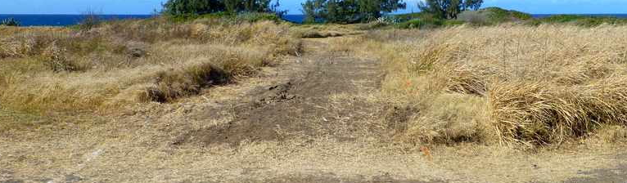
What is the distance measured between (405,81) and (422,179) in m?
4.23

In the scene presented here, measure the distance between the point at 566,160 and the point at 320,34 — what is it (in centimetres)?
1688

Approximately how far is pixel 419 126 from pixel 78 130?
3.45 m

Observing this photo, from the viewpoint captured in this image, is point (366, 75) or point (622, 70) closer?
point (622, 70)

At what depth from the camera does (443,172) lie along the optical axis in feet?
16.2

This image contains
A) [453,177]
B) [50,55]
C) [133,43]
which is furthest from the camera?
[133,43]

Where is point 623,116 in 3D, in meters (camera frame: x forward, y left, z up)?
(6.44, -3.29, -0.26)

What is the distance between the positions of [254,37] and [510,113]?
10.1 meters

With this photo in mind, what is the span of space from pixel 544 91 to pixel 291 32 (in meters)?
13.6

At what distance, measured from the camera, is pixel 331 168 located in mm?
5012

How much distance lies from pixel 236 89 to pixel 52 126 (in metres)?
3.05

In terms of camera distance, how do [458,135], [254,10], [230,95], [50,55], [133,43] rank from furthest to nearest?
1. [254,10]
2. [133,43]
3. [50,55]
4. [230,95]
5. [458,135]

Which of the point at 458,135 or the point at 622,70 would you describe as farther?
the point at 622,70

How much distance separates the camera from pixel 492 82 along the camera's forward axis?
24.2 ft

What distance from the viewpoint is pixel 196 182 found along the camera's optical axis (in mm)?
4599

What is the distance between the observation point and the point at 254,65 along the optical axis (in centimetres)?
1108

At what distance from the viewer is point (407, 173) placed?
193 inches

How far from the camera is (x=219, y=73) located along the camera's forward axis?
9.73 metres

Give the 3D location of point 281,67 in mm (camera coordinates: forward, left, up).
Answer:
(11729, 617, 463)

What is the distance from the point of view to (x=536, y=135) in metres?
5.92

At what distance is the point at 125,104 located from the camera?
24.1 feet

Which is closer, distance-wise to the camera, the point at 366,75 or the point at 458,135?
the point at 458,135

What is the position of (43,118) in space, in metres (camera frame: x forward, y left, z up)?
(6.70, 2.93, -0.30)
